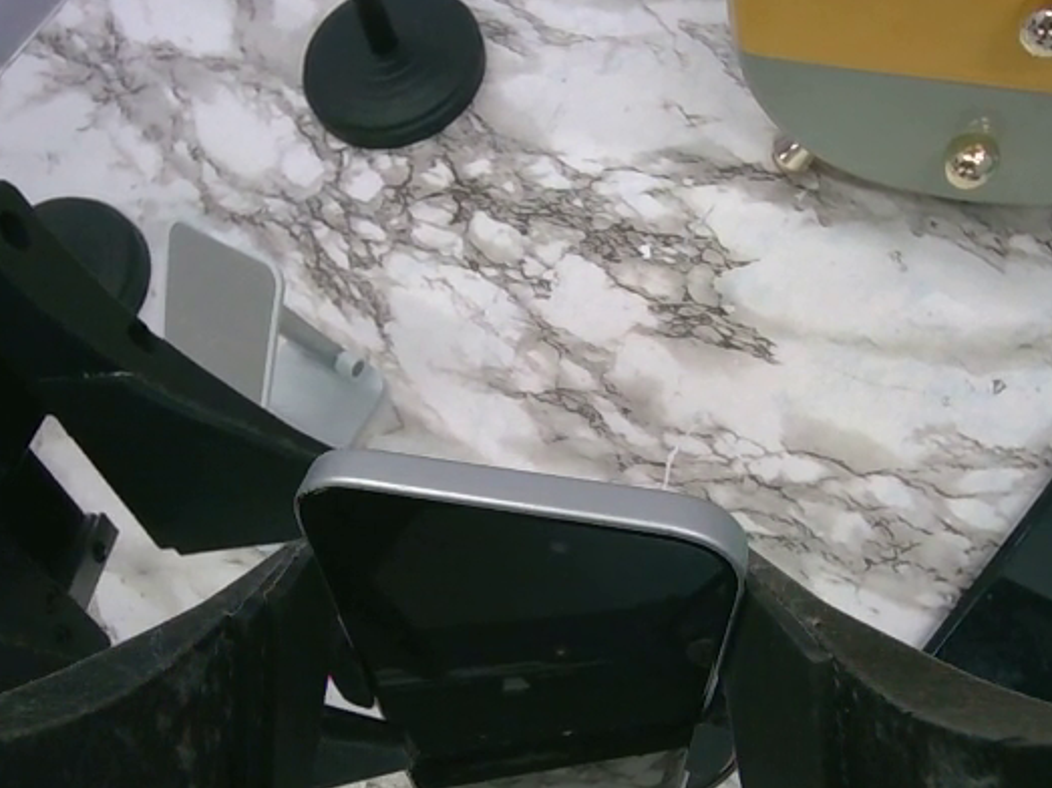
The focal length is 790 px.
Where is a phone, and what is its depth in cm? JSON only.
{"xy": [538, 620], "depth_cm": 13.1}
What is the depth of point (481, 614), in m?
0.13
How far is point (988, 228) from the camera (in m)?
0.39
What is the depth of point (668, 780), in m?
0.17
